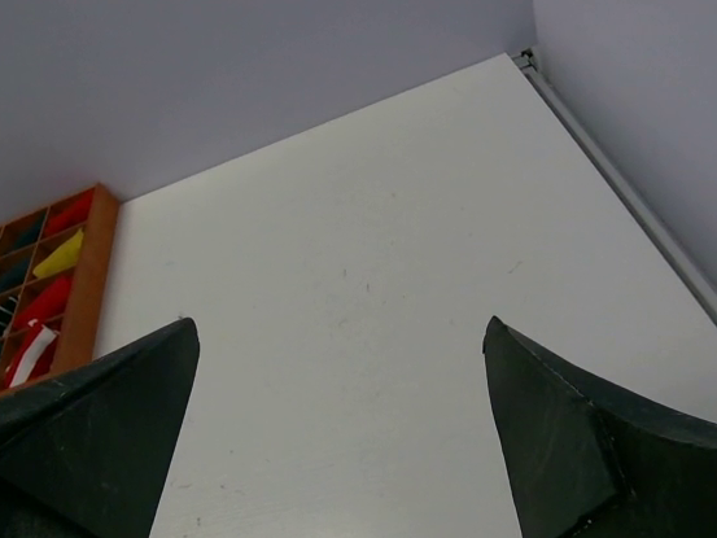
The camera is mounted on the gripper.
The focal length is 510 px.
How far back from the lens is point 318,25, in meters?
~0.659 meters

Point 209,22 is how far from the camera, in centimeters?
~63.4 centimeters

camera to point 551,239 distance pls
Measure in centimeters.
~50.2 centimeters

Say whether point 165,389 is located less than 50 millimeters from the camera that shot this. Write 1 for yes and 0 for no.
0

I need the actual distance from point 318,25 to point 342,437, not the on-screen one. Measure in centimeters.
~51.2 centimeters

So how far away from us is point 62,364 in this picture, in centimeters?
~56.3 centimeters

